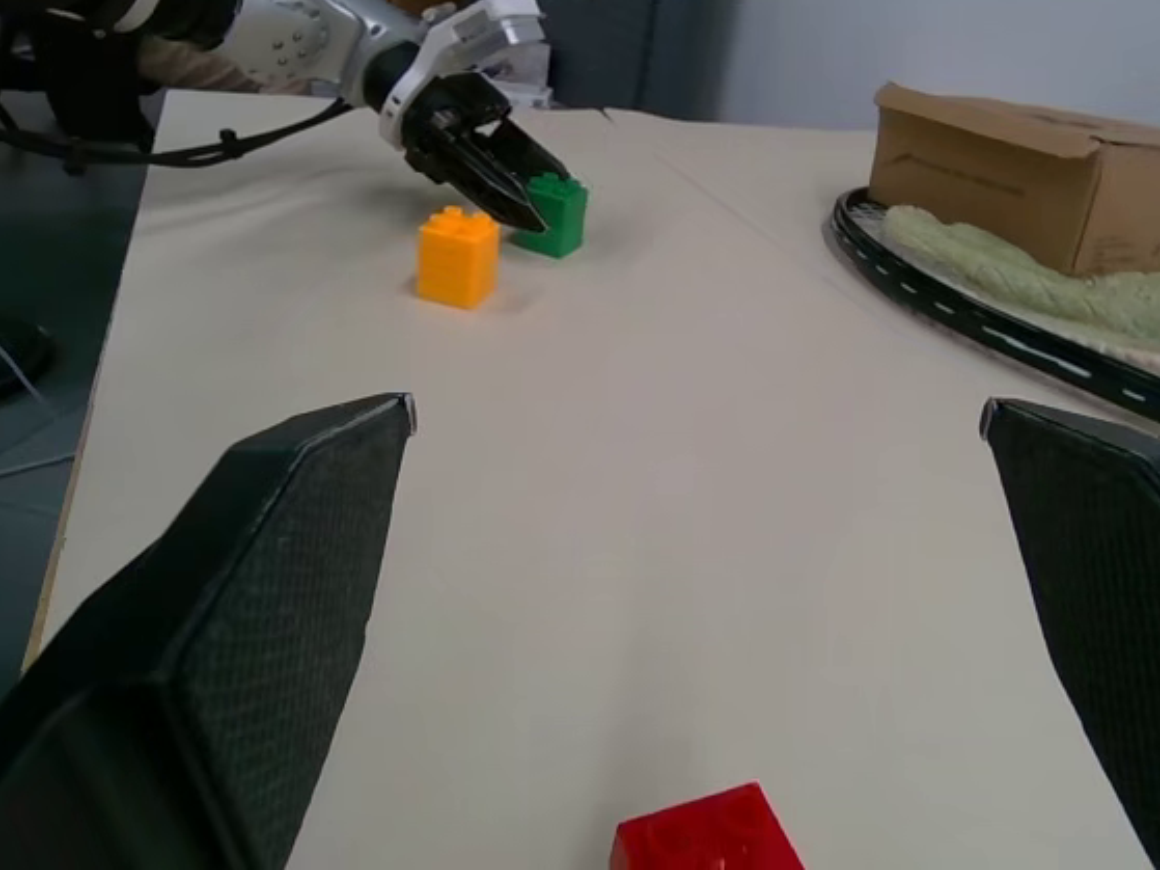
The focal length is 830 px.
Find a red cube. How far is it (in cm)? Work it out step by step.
Location: (727, 829)
Endpoints: (621, 826), (779, 826)
Span in the image = 779 - 621 = 158 px
Actual span ≈ 2.9 cm
Depth = focal length * actual span / span in the image = 830 * 2.9 / 158 = 15.2 cm
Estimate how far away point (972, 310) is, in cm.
45.1
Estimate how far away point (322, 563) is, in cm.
7.4
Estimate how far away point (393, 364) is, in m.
0.34
